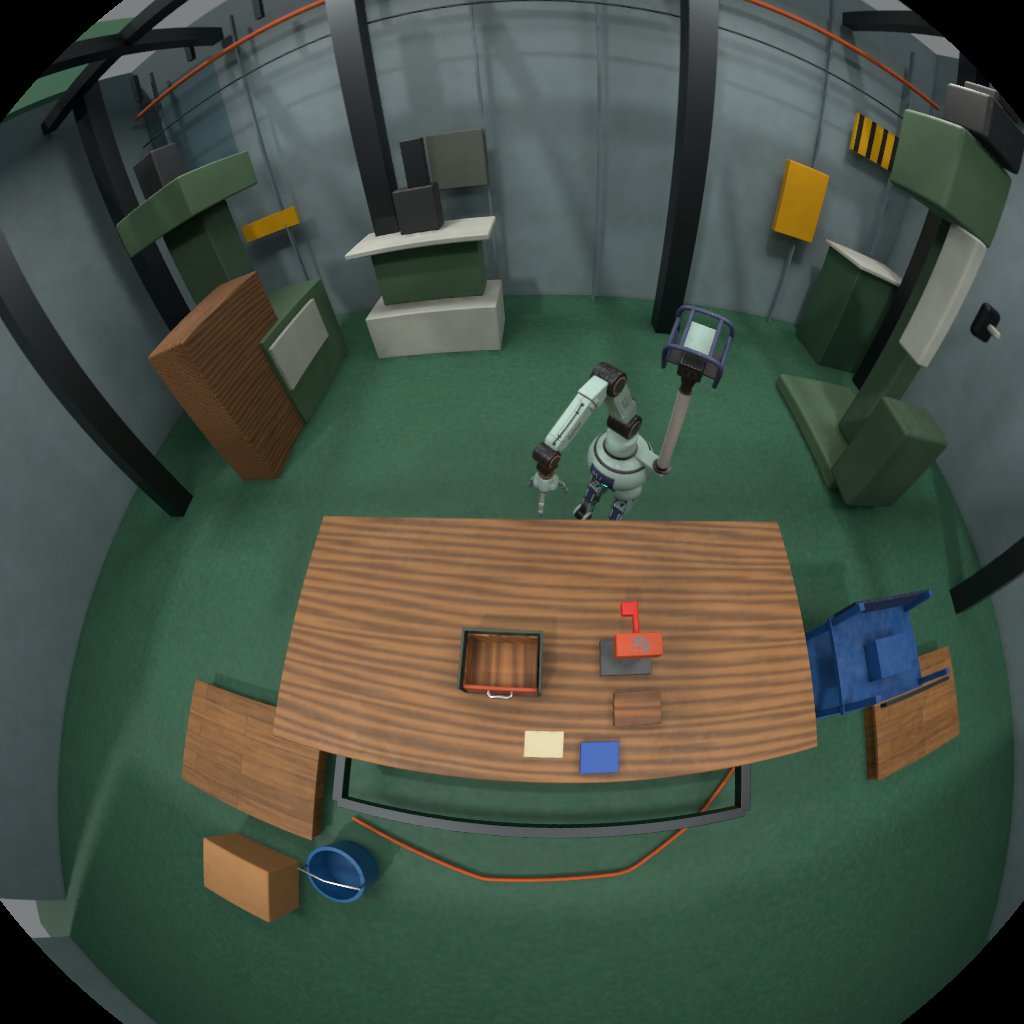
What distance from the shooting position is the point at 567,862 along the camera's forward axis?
1.514 meters

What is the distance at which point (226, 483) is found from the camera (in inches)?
124.98

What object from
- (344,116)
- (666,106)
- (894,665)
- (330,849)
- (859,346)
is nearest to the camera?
(894,665)

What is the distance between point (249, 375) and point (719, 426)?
4.133 metres

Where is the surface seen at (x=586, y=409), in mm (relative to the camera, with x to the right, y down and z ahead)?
(243, -335, 1221)

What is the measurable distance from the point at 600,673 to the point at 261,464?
10.460 feet

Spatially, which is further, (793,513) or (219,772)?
(793,513)

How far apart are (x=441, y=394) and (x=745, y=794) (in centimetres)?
384.7

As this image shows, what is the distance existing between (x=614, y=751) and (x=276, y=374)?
3.717 m

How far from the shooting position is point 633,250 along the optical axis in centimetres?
389.2

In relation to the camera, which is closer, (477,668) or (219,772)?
(477,668)

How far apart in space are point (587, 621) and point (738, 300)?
5.210 metres

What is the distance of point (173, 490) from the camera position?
2.844 metres

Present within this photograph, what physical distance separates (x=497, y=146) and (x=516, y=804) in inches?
226.05

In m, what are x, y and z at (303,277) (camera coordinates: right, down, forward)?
(-2.953, -3.321, 4.232)

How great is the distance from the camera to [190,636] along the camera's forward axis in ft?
7.604

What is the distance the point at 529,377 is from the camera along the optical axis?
3588mm

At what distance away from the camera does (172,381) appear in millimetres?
2051

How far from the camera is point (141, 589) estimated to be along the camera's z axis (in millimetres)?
2559

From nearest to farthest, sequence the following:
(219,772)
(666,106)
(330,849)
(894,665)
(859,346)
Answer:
(894,665), (330,849), (219,772), (666,106), (859,346)

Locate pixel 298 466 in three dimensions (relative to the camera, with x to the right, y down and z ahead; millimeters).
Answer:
(-1970, -420, 3190)

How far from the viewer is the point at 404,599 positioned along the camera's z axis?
1.554 m

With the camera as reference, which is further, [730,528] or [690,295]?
[690,295]
